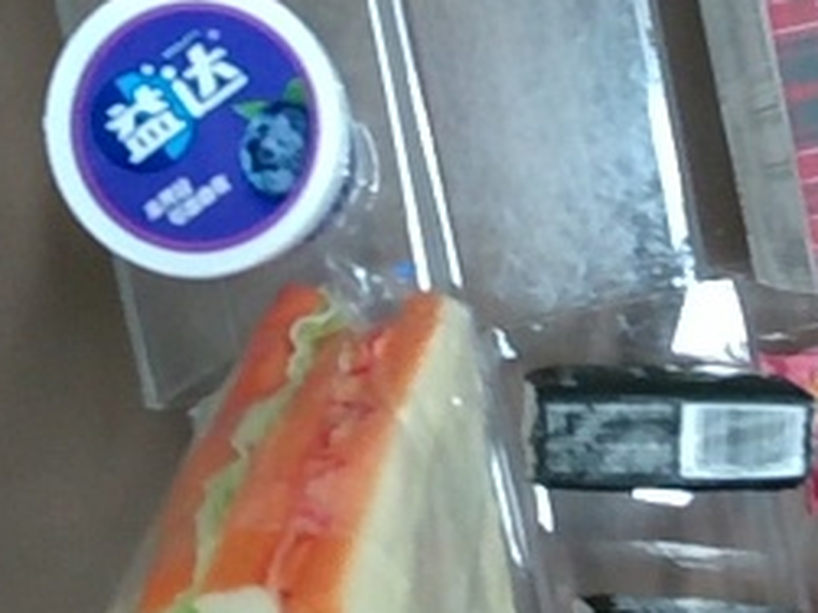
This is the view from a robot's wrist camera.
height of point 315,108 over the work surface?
233 mm
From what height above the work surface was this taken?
466 mm
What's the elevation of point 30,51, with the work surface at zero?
0 mm
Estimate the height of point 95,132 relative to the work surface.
234 mm
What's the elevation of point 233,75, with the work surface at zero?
234 mm
